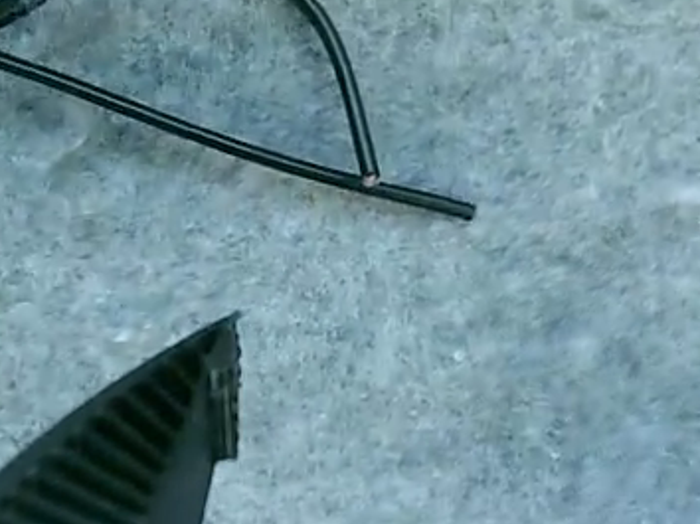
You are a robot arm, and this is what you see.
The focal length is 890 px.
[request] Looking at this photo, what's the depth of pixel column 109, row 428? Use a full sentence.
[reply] By my estimate, pixel column 109, row 428 is 107 millimetres from the camera.
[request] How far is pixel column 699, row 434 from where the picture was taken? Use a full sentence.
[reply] From where the picture was taken, pixel column 699, row 434 is about 197 millimetres away.
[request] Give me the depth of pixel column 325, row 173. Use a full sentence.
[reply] The estimated depth of pixel column 325, row 173 from the camera is 192 millimetres.
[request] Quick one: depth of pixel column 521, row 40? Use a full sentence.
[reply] The picture puts pixel column 521, row 40 at a depth of 194 millimetres.
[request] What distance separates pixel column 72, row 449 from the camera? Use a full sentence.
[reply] From the viewpoint of this photo, pixel column 72, row 449 is 102 millimetres away.
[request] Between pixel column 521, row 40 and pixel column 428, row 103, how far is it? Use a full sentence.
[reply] The direct distance between pixel column 428, row 103 and pixel column 521, row 40 works out to 24 millimetres.
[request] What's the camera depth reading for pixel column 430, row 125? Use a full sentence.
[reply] Pixel column 430, row 125 is at a depth of 196 millimetres.
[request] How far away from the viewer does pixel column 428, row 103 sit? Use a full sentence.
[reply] From the lens, pixel column 428, row 103 is about 196 millimetres away.
